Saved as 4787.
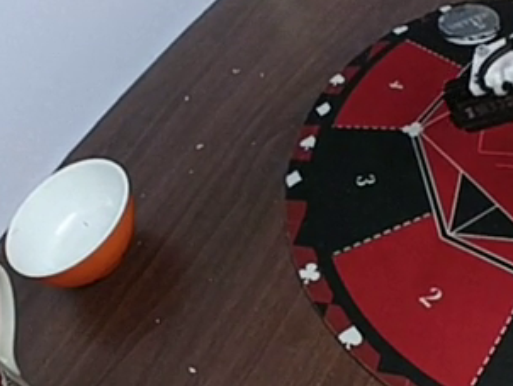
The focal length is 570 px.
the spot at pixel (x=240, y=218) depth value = 0.45 m
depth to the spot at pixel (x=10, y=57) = 0.53 m
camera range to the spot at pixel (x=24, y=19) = 0.53 m
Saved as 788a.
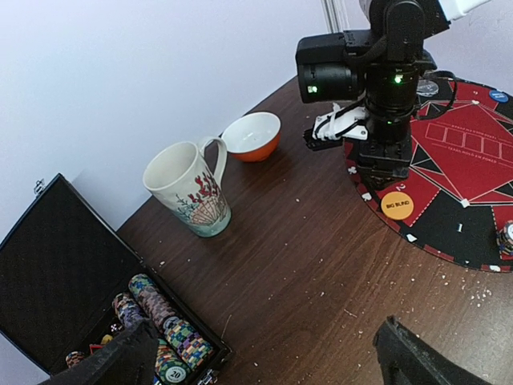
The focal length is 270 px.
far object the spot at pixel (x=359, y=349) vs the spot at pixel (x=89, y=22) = The spot at pixel (x=89, y=22)
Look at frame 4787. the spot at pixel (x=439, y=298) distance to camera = 0.34 m
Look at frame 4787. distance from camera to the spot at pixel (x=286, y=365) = 0.35 m
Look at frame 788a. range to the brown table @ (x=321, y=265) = 0.35 m
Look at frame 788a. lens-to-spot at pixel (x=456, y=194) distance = 0.34 m
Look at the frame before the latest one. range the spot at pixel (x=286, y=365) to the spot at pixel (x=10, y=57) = 0.40 m
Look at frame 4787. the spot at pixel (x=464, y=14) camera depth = 0.53 m
